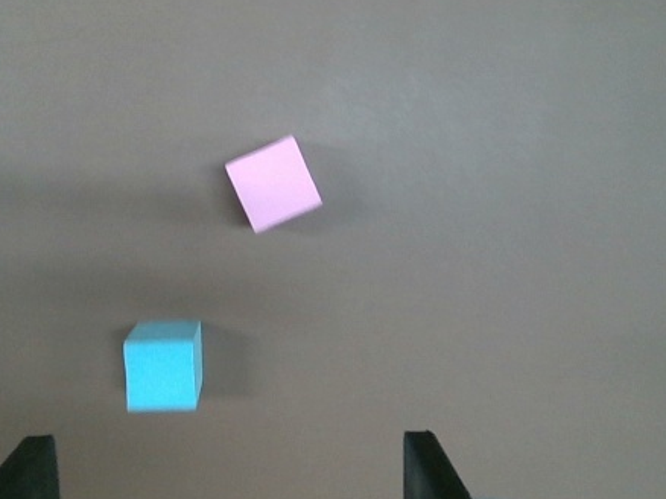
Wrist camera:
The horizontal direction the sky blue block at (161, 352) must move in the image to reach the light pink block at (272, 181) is right.
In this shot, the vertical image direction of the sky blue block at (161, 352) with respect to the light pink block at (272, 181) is down.
